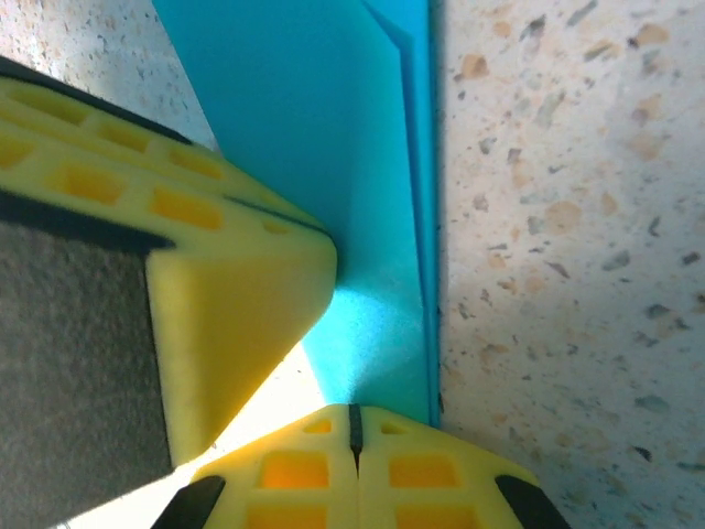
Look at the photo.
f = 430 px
- tool-frame move to the paper plane at (332, 144): 0.5cm to the left, then 5.8cm up, then 0.9cm forward.
